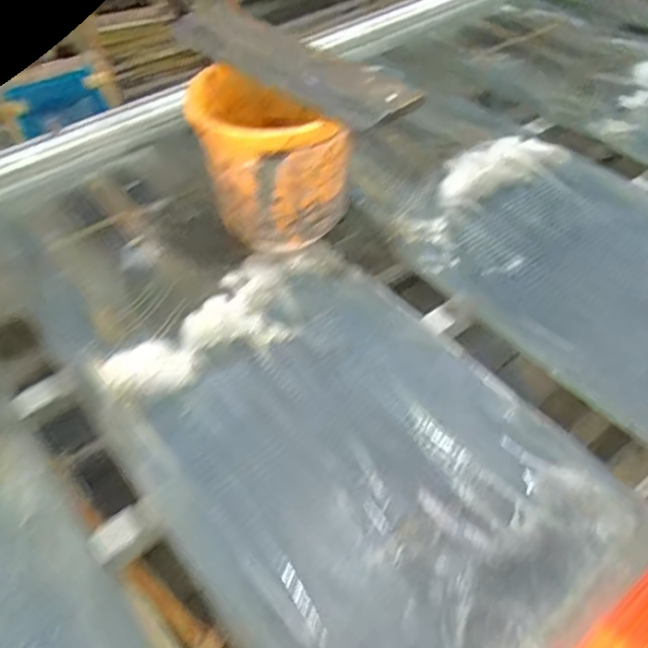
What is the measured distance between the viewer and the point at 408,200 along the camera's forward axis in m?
1.054

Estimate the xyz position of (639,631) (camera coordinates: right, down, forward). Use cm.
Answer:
(46.7, 45.6, 92.3)

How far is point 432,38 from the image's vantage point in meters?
1.603

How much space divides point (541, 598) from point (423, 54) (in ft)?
4.638

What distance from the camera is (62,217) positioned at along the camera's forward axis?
1.085 meters

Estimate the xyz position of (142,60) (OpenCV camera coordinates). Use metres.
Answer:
(-0.629, -0.914, 2.161)

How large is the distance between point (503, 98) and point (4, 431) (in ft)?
3.592

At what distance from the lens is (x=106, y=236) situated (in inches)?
41.46

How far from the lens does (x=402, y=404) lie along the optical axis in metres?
0.777

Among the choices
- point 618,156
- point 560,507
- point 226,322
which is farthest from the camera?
point 618,156

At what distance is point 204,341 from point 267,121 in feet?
1.363

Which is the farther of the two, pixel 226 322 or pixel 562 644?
pixel 226 322

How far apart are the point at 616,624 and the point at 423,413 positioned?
1.609 ft

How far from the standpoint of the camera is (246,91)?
1.012 meters

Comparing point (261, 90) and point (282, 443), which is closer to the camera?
point (282, 443)

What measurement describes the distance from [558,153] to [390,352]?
549 mm

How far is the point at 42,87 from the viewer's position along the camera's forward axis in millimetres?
2130

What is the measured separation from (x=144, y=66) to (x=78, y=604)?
197.6 centimetres

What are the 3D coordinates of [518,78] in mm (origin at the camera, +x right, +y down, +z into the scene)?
(393, -496, 1260)

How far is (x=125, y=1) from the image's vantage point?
242.8cm

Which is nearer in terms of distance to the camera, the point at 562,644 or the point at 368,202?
the point at 562,644

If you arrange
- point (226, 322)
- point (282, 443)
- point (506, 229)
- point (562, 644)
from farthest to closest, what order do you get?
point (506, 229)
point (226, 322)
point (282, 443)
point (562, 644)

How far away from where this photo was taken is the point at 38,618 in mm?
628
